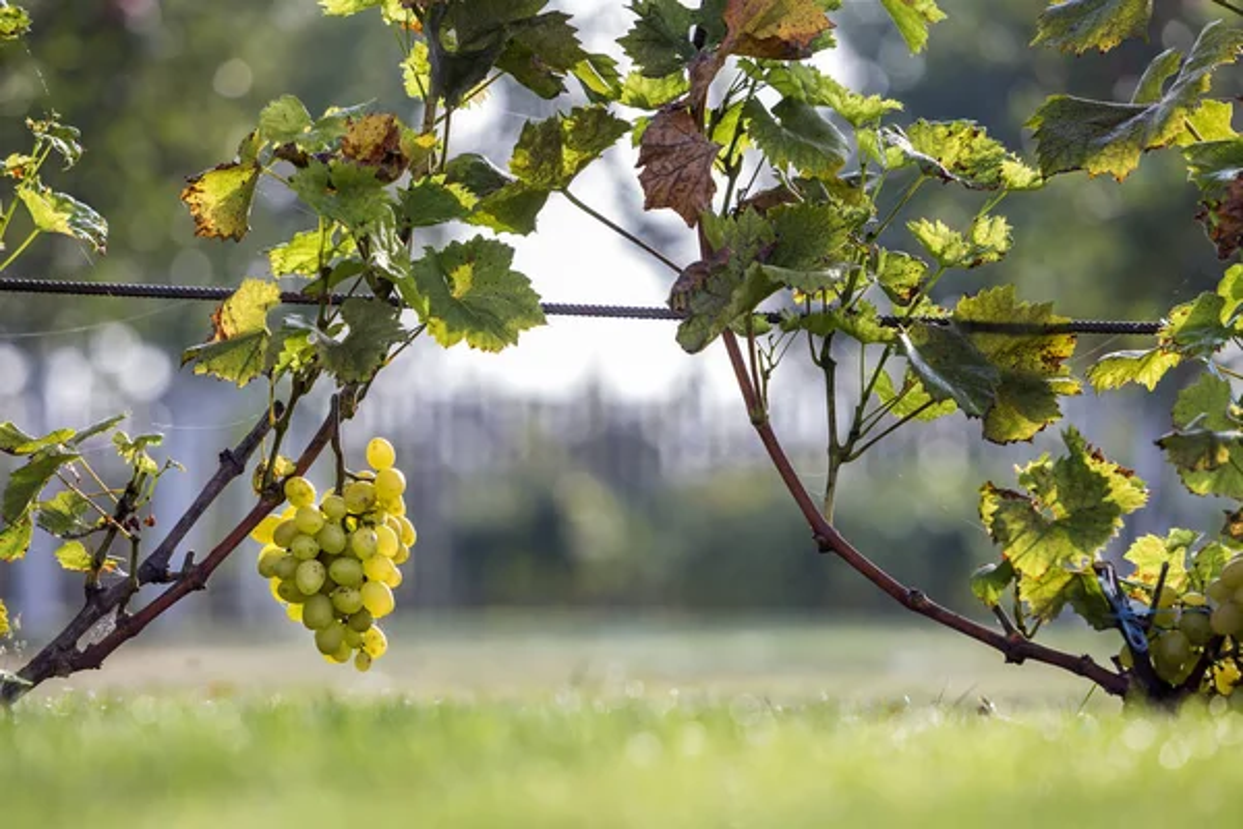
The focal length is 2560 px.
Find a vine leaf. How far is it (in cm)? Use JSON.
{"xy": [1061, 525], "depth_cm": 170.2}
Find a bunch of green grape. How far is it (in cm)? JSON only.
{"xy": [340, 556], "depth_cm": 166.8}
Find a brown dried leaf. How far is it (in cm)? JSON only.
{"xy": [676, 164], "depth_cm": 165.1}
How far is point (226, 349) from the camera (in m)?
1.629
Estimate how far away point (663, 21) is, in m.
1.677
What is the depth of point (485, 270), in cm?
167.0
